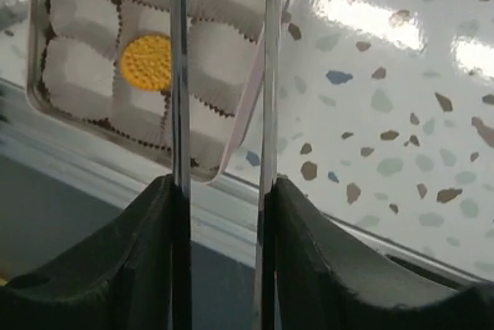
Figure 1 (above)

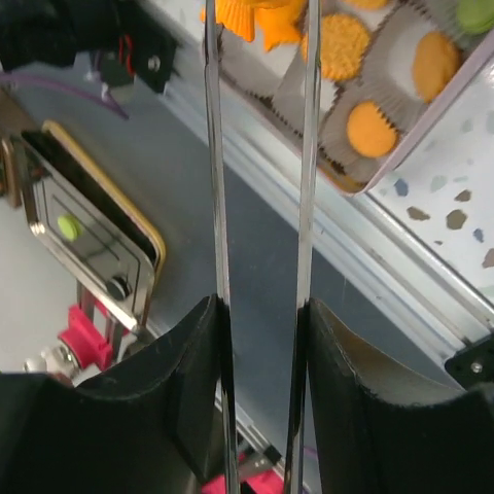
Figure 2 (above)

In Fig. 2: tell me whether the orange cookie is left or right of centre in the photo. right
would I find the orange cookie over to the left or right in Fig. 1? left
